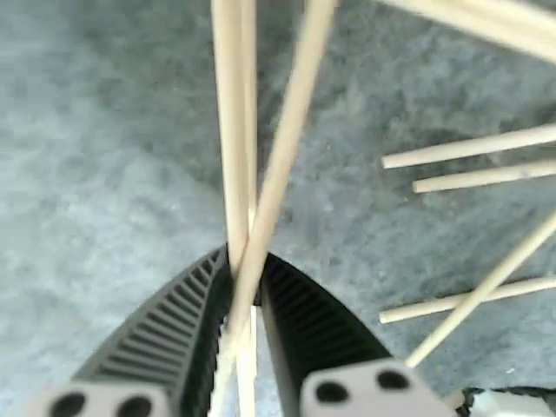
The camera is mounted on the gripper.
The estimated depth of the grey mat at column 105, row 155 from the camera is 13 cm.
Looking through the camera, the spot at pixel column 19, row 246 is about 15 cm away.
Relative to the camera, the spot at pixel column 79, row 50 sits at a depth of 11 cm.
